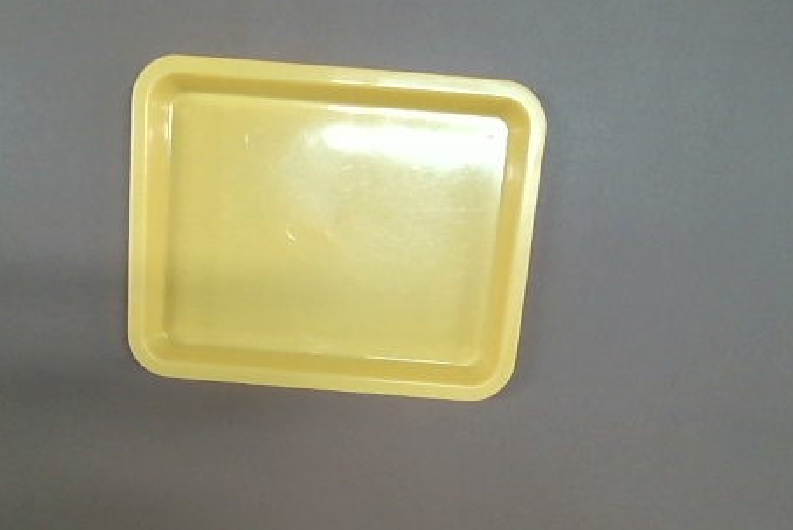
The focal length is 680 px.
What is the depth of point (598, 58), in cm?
54.9
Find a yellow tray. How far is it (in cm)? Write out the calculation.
Pixel: (334, 217)
Edges: (131, 212), (530, 244)
Size in the image = √((530 − 131)² + (244 − 212)²) = 400 px
Real size ≈ 33.1 cm
Distance = focal length × real size / size in the image = 680 × 33.1 / 400 = 56.3 cm
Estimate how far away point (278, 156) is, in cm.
57.3
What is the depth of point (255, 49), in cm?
55.6
